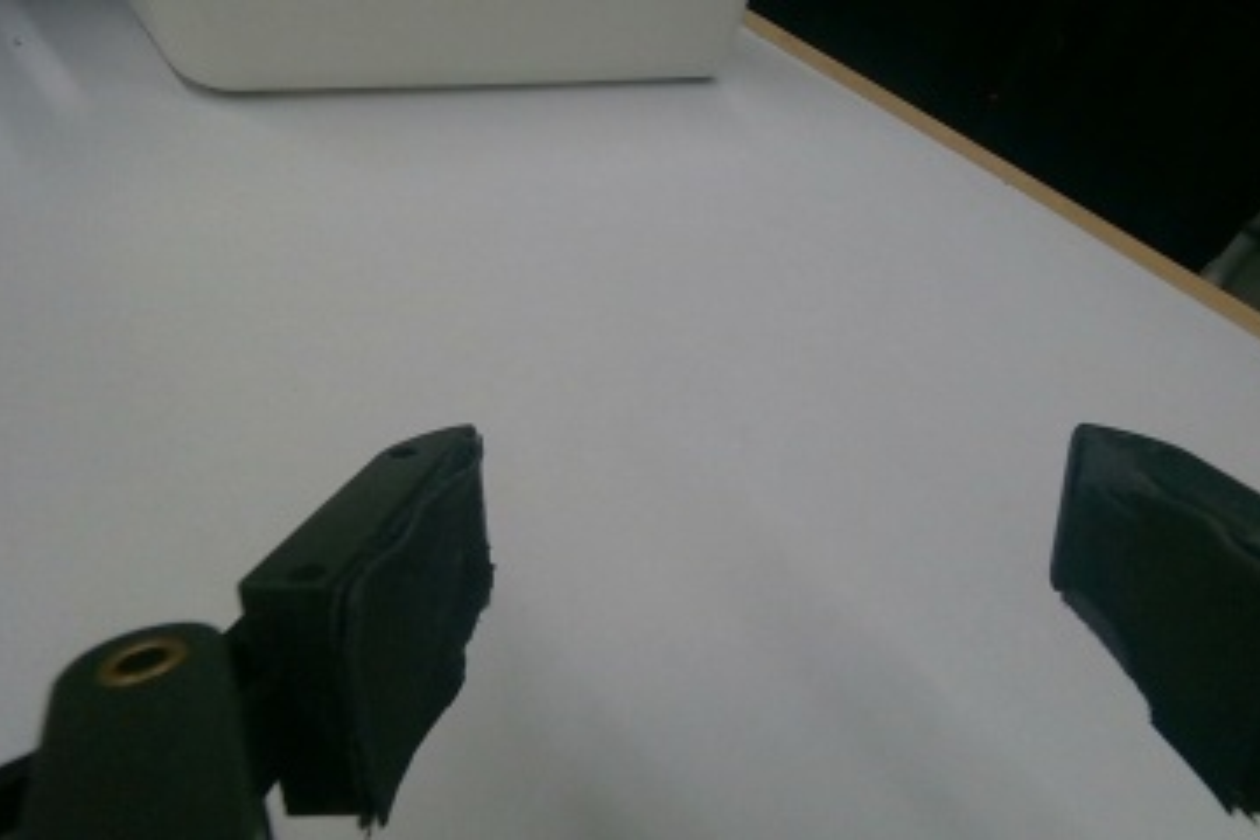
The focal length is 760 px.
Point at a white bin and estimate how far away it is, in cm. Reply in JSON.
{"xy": [435, 43], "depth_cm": 30.6}
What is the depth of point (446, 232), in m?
0.253
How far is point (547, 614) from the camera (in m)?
0.162
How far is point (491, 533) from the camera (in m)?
0.174
